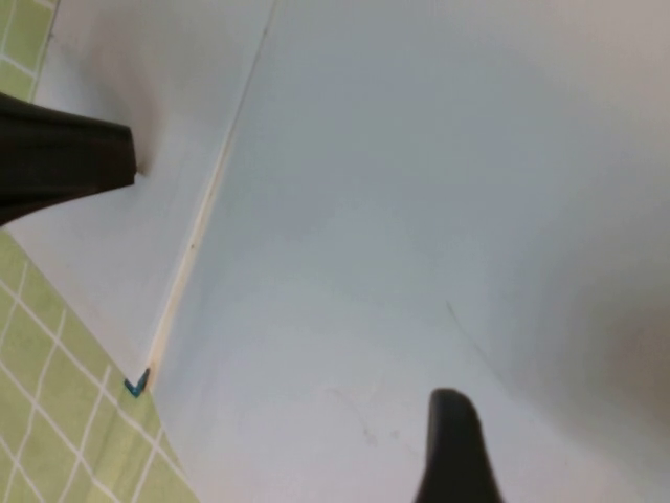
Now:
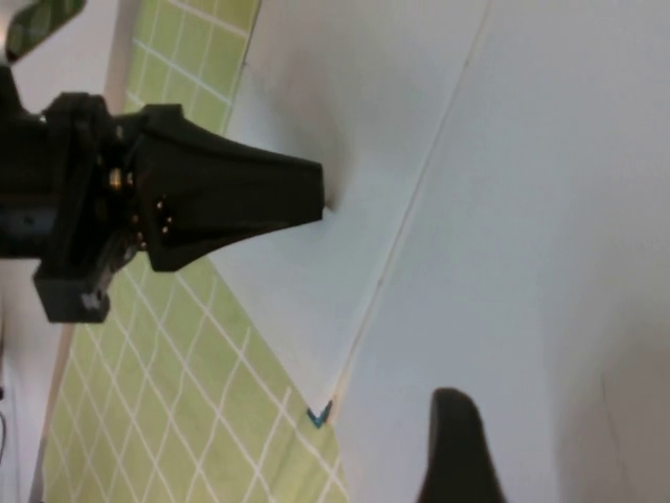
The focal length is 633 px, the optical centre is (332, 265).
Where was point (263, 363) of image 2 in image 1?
[81, 344]
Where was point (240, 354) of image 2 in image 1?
[55, 339]
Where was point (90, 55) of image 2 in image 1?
out of view
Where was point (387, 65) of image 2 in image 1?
[192, 32]
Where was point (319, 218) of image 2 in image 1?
[131, 183]
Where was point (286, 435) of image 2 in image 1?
[107, 414]
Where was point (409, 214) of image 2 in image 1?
[218, 175]
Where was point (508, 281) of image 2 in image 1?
[306, 230]
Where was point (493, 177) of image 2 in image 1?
[290, 134]
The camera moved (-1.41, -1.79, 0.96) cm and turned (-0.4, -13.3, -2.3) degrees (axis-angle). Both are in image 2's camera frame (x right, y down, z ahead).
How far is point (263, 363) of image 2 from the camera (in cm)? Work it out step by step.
Same point in image 1: (81, 344)
Lens distortion: small
Without the rotation = (81, 344) rotated by (0.4, 13.3, 2.3) degrees = (237, 328)
Disparity in y = 328 - 363 = -35 px
Pixels from centre = 328 - 265 = 63 px
Depth = (focal length × move down - pixels from centre × move ahead) / disparity = (633 × (-1.79) - 63 × 0.96) / (-35) = (-1133.07 - 60.48) / (-35) = -1193.55 / (-35) = 34.1 cm
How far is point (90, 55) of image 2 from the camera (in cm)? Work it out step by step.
Same point in image 1: out of view, so can't triangulate
Depth by eye ≈ 59.9 cm
